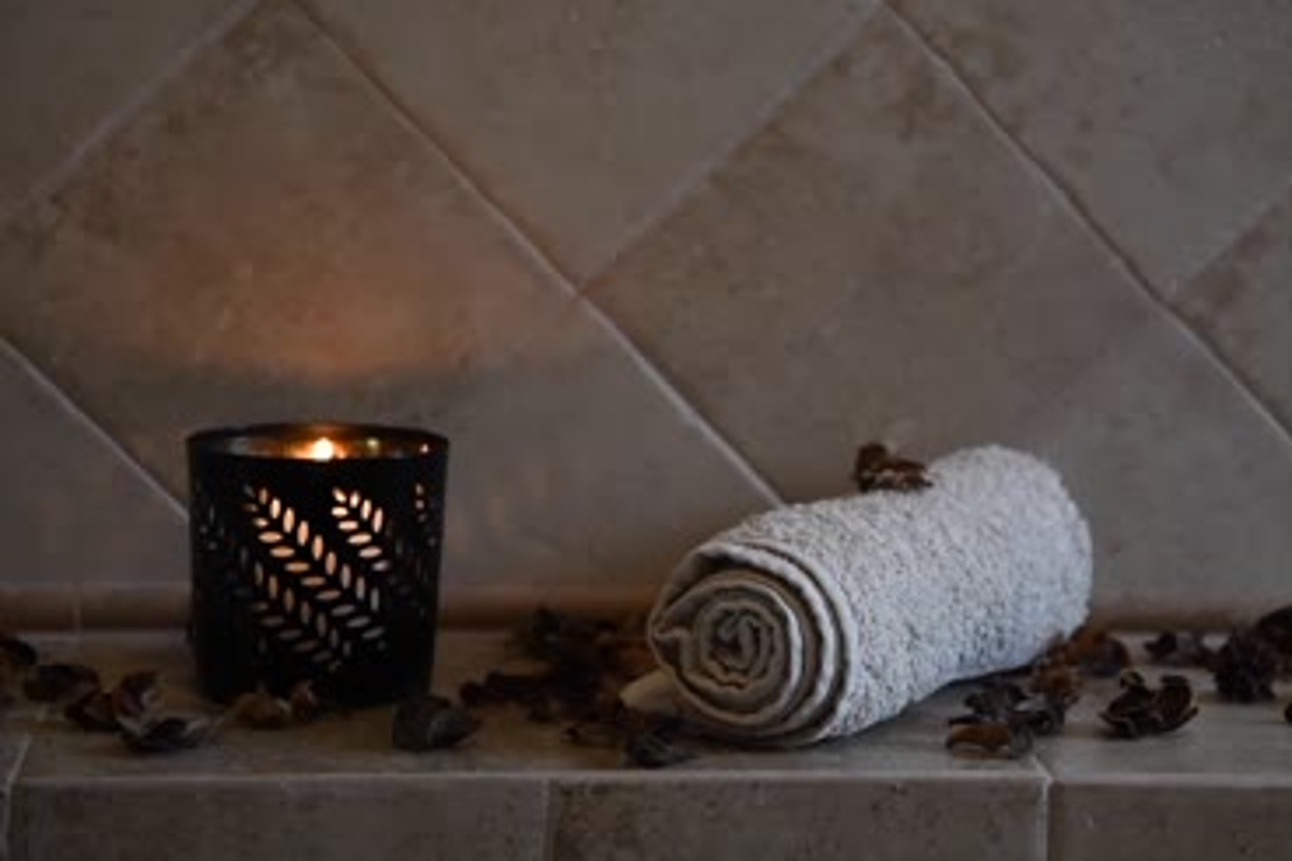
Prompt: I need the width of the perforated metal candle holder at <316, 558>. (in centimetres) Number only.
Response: 8.3

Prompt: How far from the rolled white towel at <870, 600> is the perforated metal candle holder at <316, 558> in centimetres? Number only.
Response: 17.9

